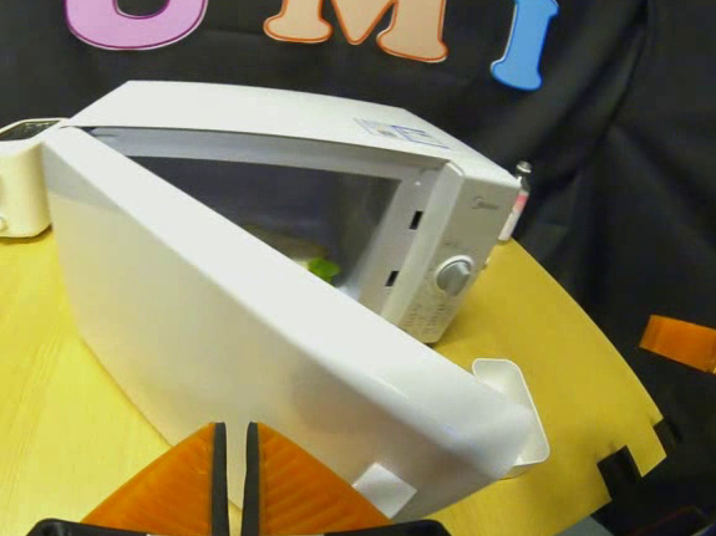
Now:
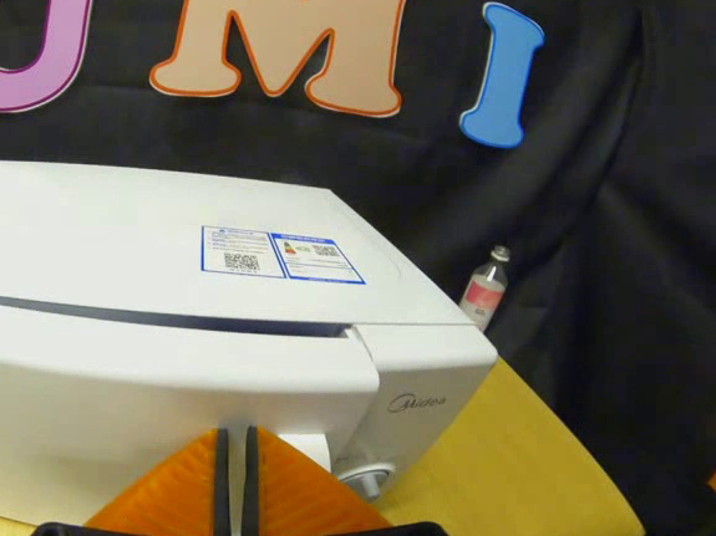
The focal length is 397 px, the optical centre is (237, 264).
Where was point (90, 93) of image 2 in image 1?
[209, 36]
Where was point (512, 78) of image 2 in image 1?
[532, 39]
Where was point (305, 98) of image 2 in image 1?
[377, 47]
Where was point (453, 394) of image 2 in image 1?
[500, 201]
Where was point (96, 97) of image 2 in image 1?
[215, 39]
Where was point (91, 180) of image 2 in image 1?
[266, 94]
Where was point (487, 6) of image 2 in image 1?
out of view
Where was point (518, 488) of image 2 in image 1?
[548, 333]
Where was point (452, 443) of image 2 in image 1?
[497, 297]
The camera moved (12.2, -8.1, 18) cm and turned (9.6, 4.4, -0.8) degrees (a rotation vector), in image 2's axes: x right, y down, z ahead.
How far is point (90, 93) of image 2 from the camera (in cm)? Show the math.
In image 1: (209, 36)
Lens distortion: too large to triangulate
Depth ≈ 49.7 cm
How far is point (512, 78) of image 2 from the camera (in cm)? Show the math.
In image 1: (532, 39)
Lens distortion: too large to triangulate
Depth ≈ 48.5 cm
